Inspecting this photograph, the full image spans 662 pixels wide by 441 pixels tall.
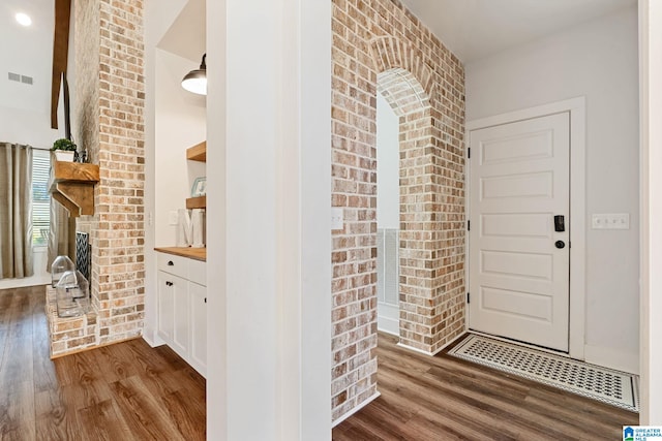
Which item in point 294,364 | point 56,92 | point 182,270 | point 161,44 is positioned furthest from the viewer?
point 56,92

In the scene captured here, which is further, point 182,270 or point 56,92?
point 56,92

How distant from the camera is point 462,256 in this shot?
305cm

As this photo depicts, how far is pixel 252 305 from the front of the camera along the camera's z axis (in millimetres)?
1108

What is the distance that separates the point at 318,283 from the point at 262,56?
88cm

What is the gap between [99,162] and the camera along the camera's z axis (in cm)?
257

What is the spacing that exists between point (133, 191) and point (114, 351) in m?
1.33

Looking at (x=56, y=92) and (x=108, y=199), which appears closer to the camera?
(x=108, y=199)

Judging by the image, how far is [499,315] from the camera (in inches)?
113

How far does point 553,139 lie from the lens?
2.60m

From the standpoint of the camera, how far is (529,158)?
272 cm

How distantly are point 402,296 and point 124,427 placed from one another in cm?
208

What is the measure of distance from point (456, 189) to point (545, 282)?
3.59 ft

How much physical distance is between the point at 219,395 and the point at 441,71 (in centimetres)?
289

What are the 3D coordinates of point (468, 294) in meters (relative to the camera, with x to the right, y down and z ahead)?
(1.37, 0.74, 3.07)

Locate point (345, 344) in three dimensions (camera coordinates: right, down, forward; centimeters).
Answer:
(9, 71, 176)

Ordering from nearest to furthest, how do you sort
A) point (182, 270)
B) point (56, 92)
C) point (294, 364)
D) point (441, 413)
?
point (294, 364)
point (441, 413)
point (182, 270)
point (56, 92)

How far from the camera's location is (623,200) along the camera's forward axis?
7.52 ft

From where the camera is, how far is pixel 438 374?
88.1 inches

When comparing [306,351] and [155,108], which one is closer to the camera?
[306,351]

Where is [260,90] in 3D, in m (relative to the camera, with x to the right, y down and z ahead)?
(-0.26, -0.48, 1.14)

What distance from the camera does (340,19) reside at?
1.77 meters

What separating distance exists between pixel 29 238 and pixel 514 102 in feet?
22.4
